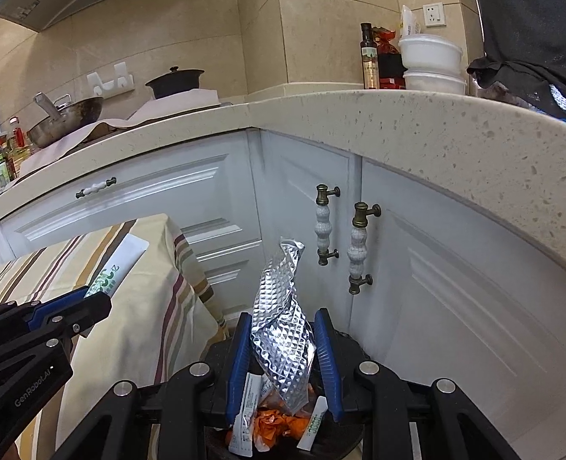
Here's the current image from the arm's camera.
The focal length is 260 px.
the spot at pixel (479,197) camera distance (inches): 4.5
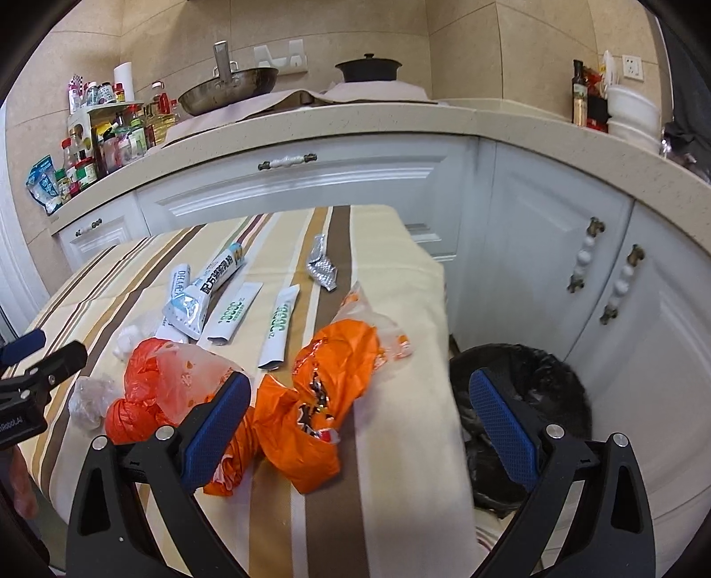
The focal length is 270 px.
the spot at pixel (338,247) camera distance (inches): 12.9
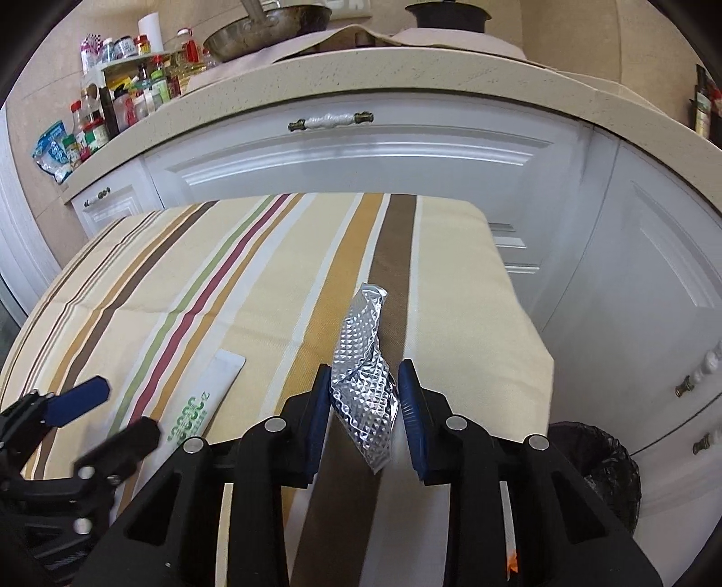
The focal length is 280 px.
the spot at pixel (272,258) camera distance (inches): 9.2
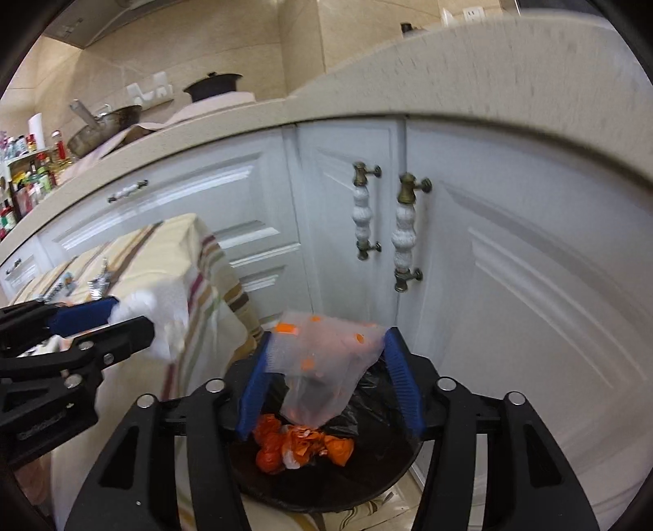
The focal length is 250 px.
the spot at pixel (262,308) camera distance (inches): 29.6
